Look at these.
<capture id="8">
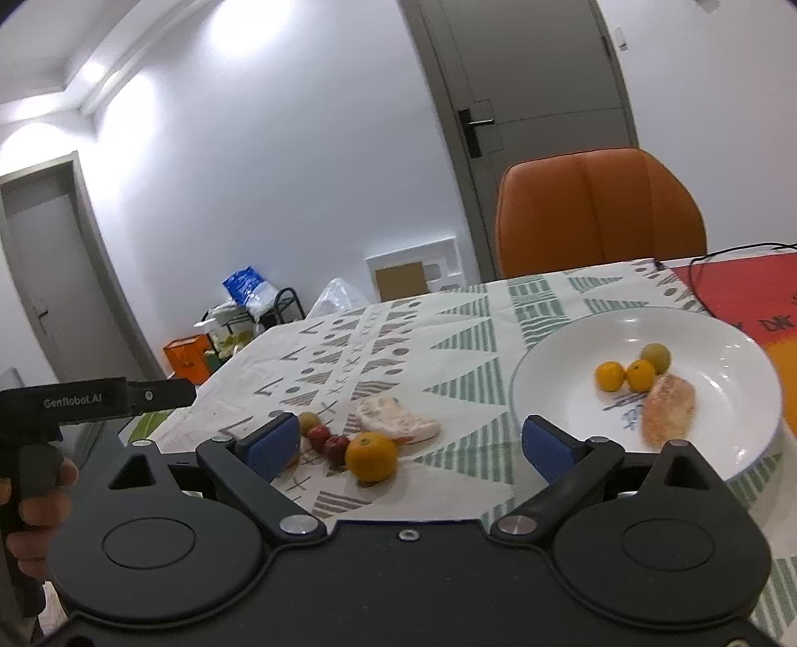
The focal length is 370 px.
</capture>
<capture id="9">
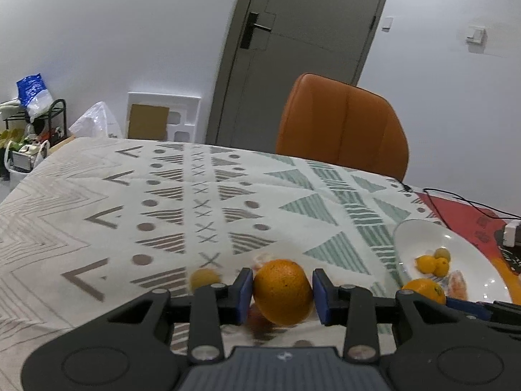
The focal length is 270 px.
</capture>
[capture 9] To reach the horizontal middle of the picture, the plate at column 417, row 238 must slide left.
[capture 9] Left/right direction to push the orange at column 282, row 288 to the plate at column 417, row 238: right.
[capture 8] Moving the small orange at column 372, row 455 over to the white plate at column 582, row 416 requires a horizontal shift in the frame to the right.
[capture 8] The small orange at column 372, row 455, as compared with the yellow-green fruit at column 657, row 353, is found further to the left in the image.
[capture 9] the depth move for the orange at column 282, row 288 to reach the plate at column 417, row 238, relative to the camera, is farther
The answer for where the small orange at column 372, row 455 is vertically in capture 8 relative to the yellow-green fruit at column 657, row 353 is down.
